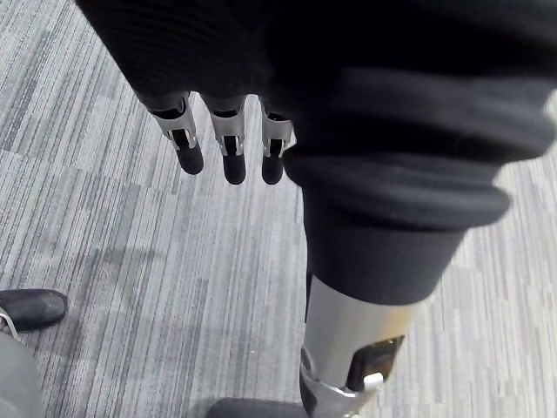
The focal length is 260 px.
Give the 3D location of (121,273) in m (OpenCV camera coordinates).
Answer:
(-0.317, 0.110, 0.507)

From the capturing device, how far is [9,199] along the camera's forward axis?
0.461m

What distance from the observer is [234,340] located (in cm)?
56.4

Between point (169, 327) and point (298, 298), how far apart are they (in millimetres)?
291

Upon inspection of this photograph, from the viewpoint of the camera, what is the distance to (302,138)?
0.214 feet

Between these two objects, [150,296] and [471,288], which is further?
[471,288]

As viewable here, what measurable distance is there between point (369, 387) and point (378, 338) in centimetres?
3.1

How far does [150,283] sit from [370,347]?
515 mm

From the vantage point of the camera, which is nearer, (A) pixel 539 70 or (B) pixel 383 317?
(A) pixel 539 70

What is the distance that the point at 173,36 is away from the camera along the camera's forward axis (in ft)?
0.203

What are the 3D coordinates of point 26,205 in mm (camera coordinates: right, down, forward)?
(-467, -18, 470)

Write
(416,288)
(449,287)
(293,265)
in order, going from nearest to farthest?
(416,288), (293,265), (449,287)

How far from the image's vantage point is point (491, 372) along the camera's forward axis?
0.897 metres

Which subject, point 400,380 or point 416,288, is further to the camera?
point 400,380

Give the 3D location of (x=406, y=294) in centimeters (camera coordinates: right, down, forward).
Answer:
(4.6, 3.0, 10.1)

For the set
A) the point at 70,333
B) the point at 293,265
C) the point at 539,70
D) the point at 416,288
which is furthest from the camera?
the point at 293,265

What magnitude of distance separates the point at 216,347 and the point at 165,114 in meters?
0.534

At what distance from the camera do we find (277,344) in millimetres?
599

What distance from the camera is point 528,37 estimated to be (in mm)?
65

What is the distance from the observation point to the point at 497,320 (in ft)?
3.185

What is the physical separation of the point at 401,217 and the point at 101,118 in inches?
25.85

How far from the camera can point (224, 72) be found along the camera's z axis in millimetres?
73

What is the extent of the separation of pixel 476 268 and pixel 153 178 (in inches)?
43.52
